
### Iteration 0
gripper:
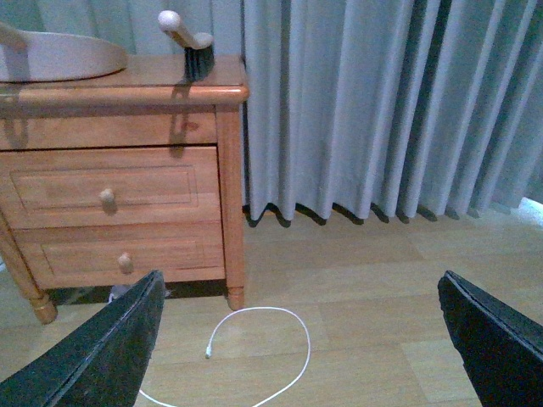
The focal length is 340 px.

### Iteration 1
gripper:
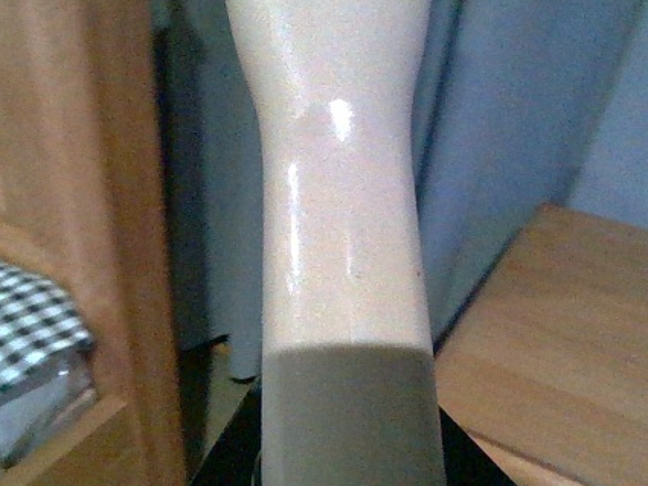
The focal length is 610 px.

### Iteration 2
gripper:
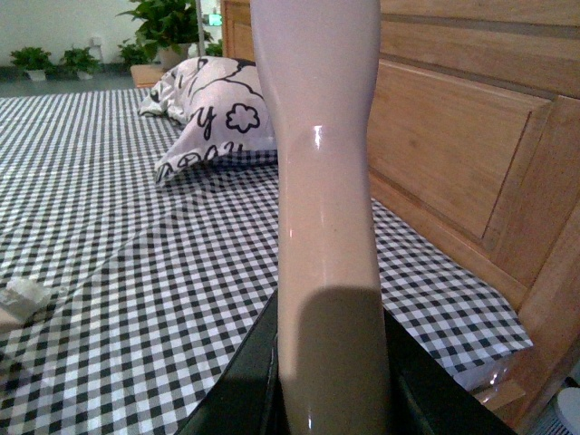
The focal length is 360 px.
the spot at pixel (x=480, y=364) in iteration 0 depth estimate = 8.4 cm
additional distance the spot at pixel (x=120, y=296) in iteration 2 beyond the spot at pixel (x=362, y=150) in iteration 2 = 36.2 cm
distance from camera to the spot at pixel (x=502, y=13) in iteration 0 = 80.0 cm
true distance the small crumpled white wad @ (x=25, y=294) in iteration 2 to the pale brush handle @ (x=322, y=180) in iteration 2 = 47.6 cm
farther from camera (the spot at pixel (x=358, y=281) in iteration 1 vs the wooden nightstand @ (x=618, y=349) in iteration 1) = The wooden nightstand @ (x=618, y=349) in iteration 1
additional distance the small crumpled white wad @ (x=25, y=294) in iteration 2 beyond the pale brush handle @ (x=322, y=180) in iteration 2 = 33.8 cm
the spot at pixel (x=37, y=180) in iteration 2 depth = 74.6 cm
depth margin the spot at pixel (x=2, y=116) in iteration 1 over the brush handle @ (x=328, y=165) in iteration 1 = 36.3 cm
